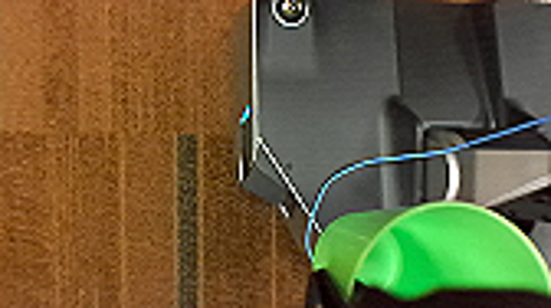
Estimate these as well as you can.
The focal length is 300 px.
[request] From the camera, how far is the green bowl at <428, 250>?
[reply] 17.3 cm.
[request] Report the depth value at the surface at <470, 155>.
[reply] 37.1 cm.
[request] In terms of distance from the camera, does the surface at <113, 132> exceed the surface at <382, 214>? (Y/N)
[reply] Y.
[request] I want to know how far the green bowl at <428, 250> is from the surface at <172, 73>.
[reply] 63.2 cm.
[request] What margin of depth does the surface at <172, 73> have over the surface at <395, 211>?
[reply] 51.4 cm.
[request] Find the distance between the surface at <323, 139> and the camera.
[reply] 42.6 cm.
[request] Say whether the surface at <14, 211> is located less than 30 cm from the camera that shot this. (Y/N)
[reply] N.
